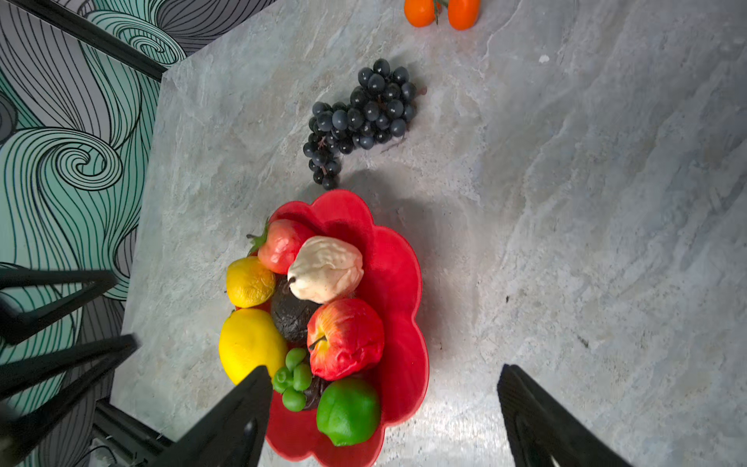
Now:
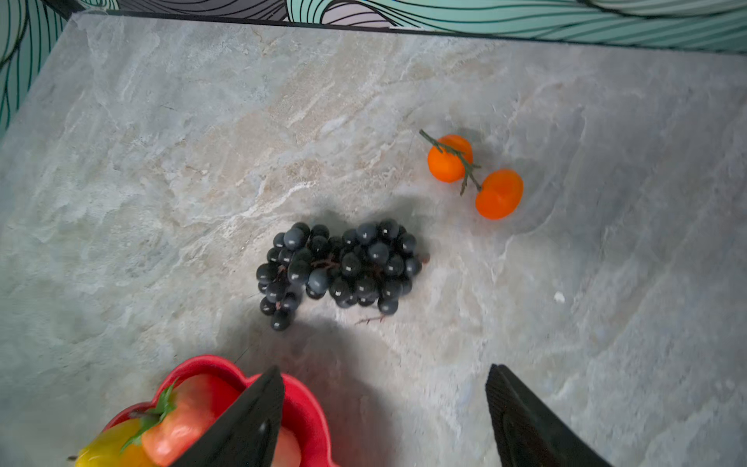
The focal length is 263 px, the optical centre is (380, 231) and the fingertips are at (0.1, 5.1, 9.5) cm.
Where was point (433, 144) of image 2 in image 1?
out of view
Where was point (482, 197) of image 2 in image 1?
[452, 11]
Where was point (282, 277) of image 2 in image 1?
[322, 150]
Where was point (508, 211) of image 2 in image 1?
[477, 9]
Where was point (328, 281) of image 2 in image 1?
[345, 114]
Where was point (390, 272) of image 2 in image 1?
[390, 97]
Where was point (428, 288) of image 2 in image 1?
[431, 111]
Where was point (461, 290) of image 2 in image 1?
[457, 98]
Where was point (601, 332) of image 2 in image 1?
[590, 65]
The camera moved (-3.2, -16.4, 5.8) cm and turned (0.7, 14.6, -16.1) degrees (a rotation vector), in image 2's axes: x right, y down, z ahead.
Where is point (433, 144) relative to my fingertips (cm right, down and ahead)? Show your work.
Match in image 1: out of view, so can't triangulate
Estimated depth ≈ 24.2 cm
Right of the camera ≈ 4.9 cm
Down from the camera ≈ -7.4 cm
From the fingertips = (right, down, depth) - fingertips = (4.9, -7.4, 24.2) - (0.1, 5.1, 9.5) = (4.8, -12.5, 14.7) cm
Is that point where the fingertips would close? no
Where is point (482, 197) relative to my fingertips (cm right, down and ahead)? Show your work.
Match in image 1: (452, 11)
Lens distortion: small, but non-square pixels can throw off triangulation
Estimated depth ≈ 23.6 cm
Right of the camera ≈ 9.2 cm
Down from the camera ≈ -2.8 cm
From the fingertips = (right, down, depth) - fingertips = (9.2, -2.8, 23.6) - (0.1, 5.1, 9.5) = (9.1, -7.9, 14.1) cm
Is that point where the fingertips would close? no
